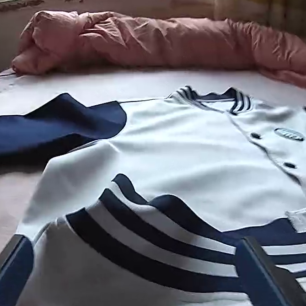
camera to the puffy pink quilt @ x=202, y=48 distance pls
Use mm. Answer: approx. 1031mm
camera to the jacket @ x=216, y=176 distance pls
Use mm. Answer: approx. 315mm
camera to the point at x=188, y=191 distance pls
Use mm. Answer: approx. 287mm
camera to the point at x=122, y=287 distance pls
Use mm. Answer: approx. 149mm
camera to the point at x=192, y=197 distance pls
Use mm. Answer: approx. 276mm
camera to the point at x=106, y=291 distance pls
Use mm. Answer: approx. 147mm
